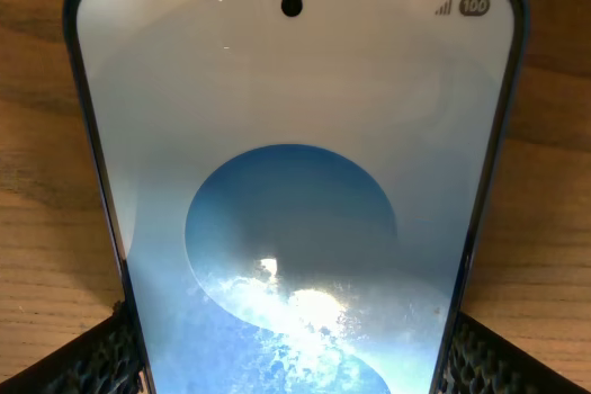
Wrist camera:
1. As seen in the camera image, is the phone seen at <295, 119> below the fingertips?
no
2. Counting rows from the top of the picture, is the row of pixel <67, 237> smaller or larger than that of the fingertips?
smaller
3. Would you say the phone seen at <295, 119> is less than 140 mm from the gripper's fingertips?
yes
